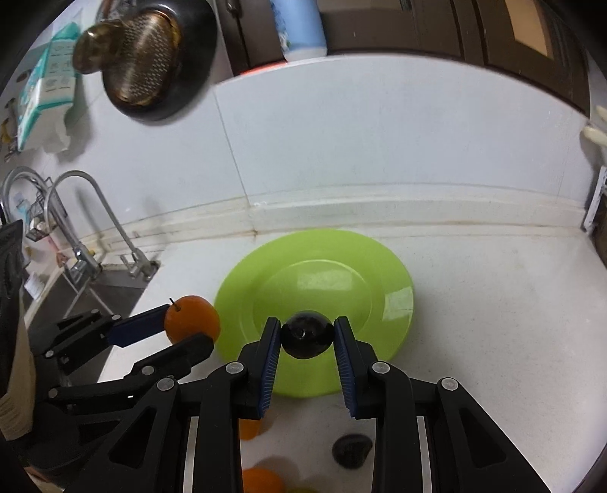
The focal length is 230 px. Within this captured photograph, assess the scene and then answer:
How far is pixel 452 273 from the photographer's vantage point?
245mm

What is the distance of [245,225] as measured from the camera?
373 millimetres

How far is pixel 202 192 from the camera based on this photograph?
1.161 ft

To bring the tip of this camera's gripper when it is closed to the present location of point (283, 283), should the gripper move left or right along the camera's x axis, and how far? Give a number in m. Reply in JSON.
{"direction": "left", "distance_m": 0.028}

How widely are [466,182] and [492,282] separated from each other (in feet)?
0.506

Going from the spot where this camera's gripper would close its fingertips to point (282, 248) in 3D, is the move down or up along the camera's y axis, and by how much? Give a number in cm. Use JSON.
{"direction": "up", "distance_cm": 5.3}

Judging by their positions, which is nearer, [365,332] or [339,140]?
[365,332]

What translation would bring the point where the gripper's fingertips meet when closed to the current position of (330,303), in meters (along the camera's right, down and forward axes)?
(0.024, 0.009, 0.115)

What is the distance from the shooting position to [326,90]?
0.749 feet

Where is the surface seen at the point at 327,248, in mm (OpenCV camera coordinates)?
(26, -16, 299)

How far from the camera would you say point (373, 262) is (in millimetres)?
264

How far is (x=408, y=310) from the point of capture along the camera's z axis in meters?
0.204

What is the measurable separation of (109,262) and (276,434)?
579mm

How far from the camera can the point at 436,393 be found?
62mm

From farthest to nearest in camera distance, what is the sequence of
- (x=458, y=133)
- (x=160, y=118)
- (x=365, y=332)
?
(x=160, y=118) > (x=458, y=133) > (x=365, y=332)

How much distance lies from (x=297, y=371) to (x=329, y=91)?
1.004 feet

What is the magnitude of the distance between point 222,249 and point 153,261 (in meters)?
0.165

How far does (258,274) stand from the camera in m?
0.287

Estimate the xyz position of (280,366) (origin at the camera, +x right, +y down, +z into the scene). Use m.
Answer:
(-0.024, 0.095, 0.195)

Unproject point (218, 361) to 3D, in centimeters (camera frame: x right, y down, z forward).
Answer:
(-9.3, 10.5, 21.6)

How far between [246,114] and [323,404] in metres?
0.341

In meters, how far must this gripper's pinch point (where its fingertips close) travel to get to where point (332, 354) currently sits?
0.087

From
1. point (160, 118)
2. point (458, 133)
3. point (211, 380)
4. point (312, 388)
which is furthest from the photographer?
point (160, 118)

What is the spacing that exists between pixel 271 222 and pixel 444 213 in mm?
267

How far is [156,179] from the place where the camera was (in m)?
0.342

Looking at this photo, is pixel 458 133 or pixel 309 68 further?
pixel 458 133

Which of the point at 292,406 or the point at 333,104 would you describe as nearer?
the point at 292,406
